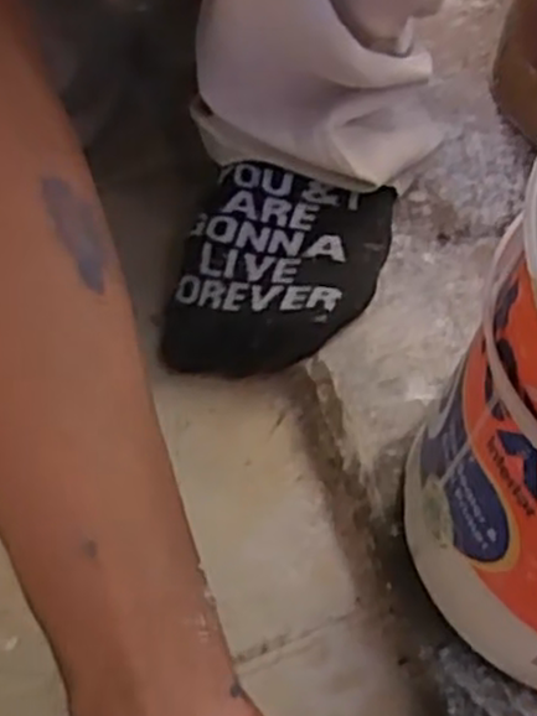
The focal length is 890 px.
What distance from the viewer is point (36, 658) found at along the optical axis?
0.420m

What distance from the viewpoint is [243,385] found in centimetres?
48.5

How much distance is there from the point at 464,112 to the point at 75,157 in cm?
33.4

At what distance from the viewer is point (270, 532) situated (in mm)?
443

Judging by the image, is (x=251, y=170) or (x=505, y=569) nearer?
(x=505, y=569)

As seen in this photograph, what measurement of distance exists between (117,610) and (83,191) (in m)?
0.140

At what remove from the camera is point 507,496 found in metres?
0.303

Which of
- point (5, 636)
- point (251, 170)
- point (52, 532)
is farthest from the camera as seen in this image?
point (251, 170)

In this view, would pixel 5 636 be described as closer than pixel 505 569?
No

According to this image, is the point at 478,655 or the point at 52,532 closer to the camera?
the point at 52,532

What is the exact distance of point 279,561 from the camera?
17.11 inches

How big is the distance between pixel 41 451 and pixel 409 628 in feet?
0.645

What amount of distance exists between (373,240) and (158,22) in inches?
9.20

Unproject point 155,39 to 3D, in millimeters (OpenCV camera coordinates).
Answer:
(-72, -204, 601)

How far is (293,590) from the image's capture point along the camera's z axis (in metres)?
0.426

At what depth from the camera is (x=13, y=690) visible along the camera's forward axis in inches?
16.28

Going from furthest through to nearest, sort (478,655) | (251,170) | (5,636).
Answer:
(251,170) → (5,636) → (478,655)

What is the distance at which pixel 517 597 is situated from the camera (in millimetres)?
326

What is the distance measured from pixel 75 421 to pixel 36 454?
0.052 ft

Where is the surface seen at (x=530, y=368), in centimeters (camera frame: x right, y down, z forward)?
(8.2, 0.4, 27.5)

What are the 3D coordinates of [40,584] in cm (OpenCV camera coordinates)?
(-7.5, 7.6, 29.2)

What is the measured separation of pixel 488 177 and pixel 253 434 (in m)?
0.214

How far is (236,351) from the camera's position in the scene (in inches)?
18.43
